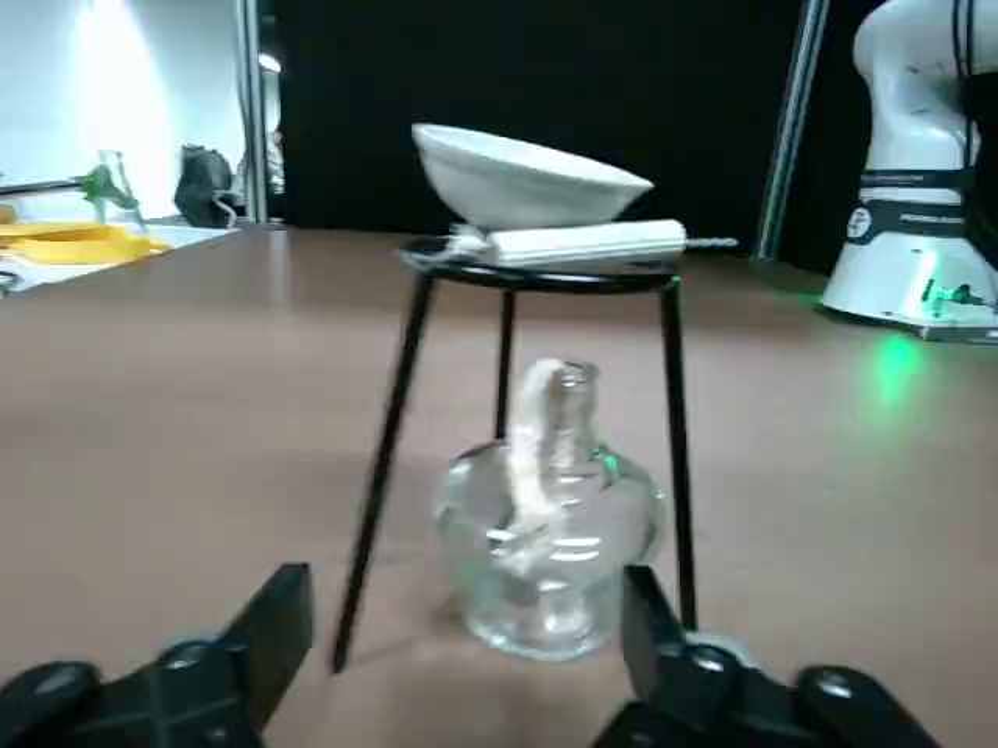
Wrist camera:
Cam view up-or-down from the gripper axis for the whitish clay triangle at pixel (x=585, y=240): Up.
Cam view up-or-down from the gripper axis for the white crucible at pixel (x=523, y=173): Up.
the whitish clay triangle at pixel (x=585, y=240) side relative to gripper (left/right): Right.
the white crucible at pixel (x=523, y=173) distance from viewpoint: 15 centimeters.
